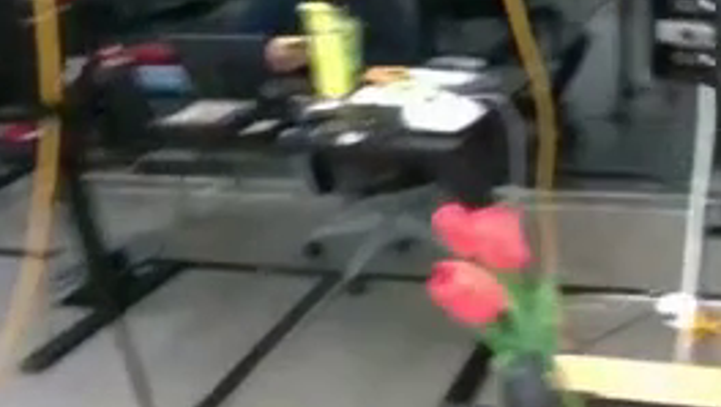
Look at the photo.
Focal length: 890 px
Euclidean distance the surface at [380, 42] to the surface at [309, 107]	0.74 m.
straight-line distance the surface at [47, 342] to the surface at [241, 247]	0.78 m.
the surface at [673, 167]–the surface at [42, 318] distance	2.43 m.
